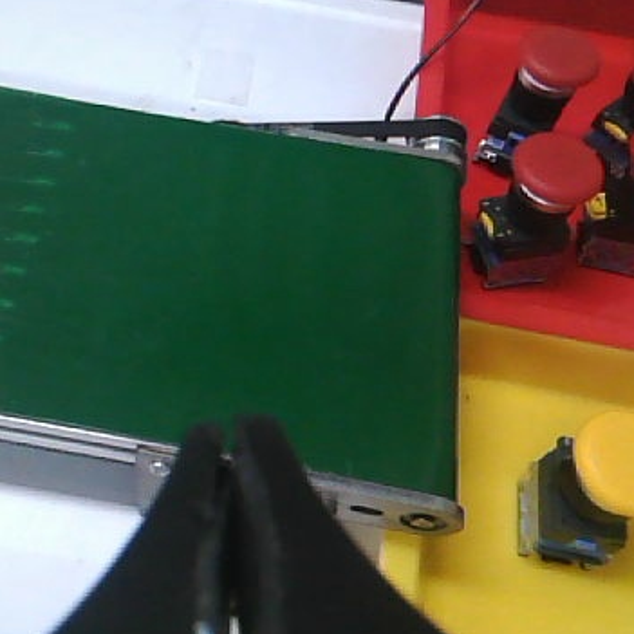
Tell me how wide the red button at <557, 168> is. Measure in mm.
35 mm.
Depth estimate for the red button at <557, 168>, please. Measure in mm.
373 mm.
